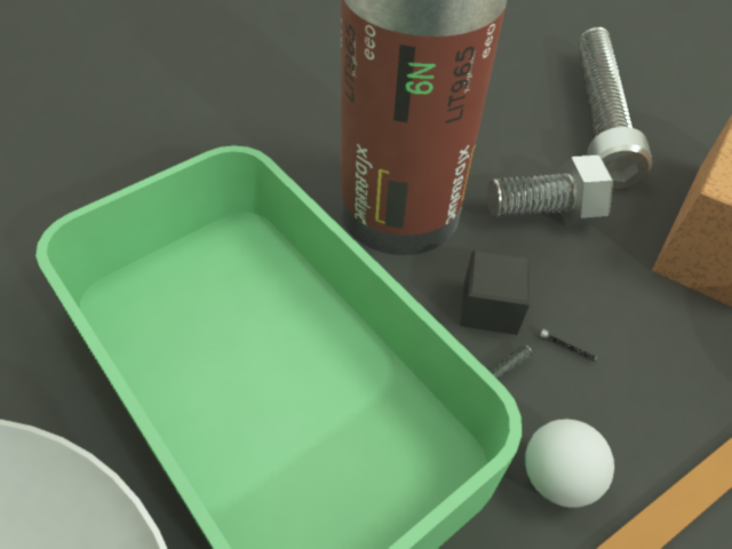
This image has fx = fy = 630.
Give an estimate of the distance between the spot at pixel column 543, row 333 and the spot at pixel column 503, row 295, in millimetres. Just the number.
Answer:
31
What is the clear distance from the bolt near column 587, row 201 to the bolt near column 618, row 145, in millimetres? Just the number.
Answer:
4
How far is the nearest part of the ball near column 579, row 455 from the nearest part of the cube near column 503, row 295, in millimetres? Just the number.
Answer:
49
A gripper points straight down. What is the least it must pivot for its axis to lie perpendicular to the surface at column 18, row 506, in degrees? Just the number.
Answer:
61
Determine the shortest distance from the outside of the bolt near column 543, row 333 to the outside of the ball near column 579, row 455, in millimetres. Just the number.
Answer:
43
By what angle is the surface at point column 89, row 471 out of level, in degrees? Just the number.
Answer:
77
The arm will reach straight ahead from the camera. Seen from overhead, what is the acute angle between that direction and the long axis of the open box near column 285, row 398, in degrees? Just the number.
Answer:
41
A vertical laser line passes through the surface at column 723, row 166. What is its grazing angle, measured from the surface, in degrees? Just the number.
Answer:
90
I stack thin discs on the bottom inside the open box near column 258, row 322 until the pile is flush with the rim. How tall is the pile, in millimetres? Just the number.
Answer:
40
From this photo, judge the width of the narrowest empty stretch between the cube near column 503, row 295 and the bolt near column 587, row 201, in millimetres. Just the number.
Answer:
36
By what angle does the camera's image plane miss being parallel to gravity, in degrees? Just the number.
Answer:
52
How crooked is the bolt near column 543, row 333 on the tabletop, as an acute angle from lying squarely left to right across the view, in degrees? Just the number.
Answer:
31
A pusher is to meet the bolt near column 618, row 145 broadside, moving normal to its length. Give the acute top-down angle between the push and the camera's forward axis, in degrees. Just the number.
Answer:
84
